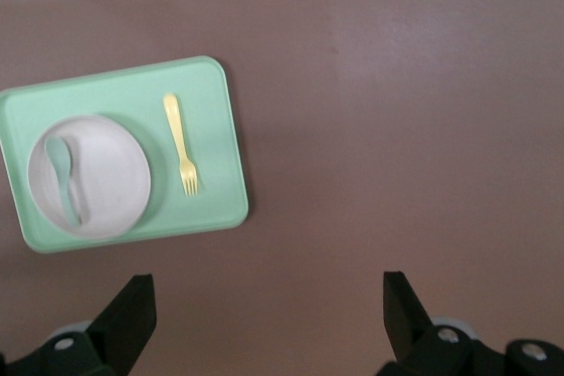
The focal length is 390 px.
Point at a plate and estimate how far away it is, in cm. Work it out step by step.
Position in the image: (110, 169)
Edge pixels: (28, 177), (150, 177)
Span in the image = 150 - 28 = 122 px
Real span ≈ 18.9 cm
Distance = focal length * real span / span in the image = 390 * 18.9 / 122 = 60.4 cm
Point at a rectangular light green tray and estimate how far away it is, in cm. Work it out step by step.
Position in the image: (128, 95)
Edge pixels: (9, 177), (235, 138)
Span in the image = sqrt((235 - 9)^2 + (177 - 138)^2) = 229 px
Real span ≈ 37.6 cm
Distance = focal length * real span / span in the image = 390 * 37.6 / 229 = 64.0 cm
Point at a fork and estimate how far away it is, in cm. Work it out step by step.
Position in the image: (170, 104)
Edge pixels: (169, 93), (193, 194)
Span in the image = sqrt((193 - 169)^2 + (194 - 93)^2) = 104 px
Real span ≈ 16.1 cm
Distance = focal length * real span / span in the image = 390 * 16.1 / 104 = 60.4 cm
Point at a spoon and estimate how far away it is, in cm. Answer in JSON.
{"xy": [56, 149], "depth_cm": 60.6}
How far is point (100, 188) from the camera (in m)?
0.617
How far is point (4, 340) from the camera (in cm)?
66.9
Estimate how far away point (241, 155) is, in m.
0.603
